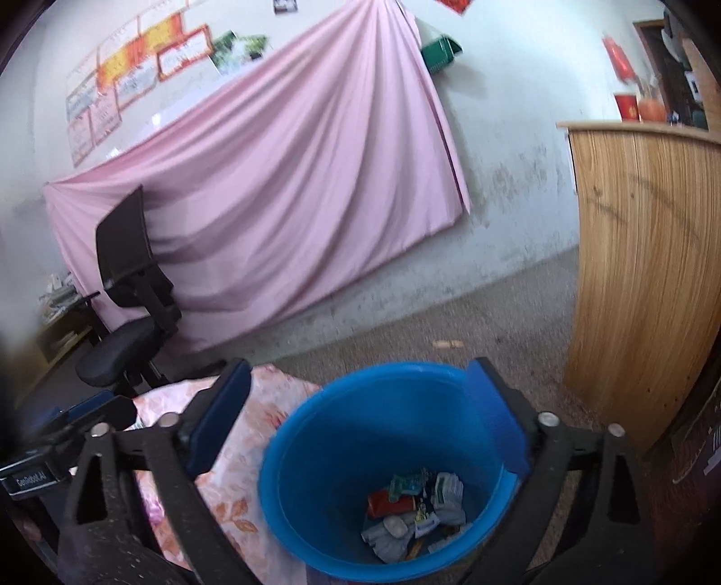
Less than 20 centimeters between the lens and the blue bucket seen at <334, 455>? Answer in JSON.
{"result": false}
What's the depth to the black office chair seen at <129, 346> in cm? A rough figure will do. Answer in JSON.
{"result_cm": 60}
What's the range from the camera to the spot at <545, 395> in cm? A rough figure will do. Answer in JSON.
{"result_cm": 62}
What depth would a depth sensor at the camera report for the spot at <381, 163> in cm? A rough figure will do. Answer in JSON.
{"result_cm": 93}
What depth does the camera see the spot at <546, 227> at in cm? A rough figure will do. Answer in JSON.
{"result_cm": 118}
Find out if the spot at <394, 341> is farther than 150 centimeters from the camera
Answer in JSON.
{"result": false}
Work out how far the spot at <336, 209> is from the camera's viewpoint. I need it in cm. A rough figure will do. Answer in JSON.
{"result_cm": 97}
